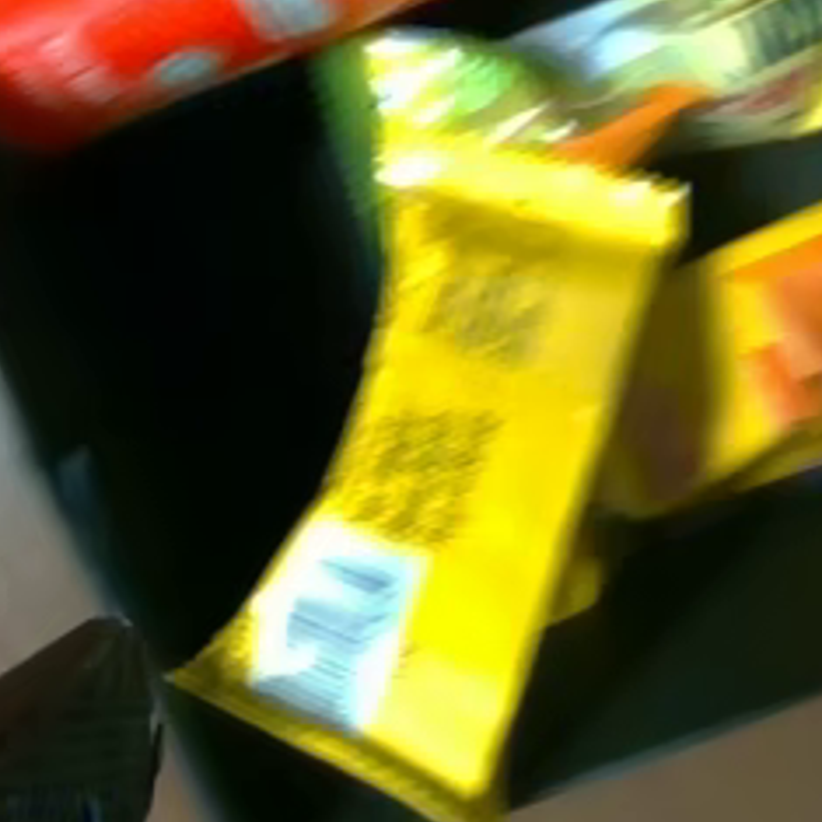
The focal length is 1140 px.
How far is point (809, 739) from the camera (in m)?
0.263
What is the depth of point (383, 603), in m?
0.170
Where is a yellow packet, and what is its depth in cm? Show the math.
Position in the image: (369, 659)
Edge pixels: (331, 761), (538, 159)
Span in the image = √((538 − 331)² + (761 − 159)²) = 637 px
Real span ≈ 10.2 cm
Distance from the camera = focal length × real span ÷ span in the image = 1140 × 10.2 ÷ 637 = 18.3 cm
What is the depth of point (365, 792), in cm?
18.9
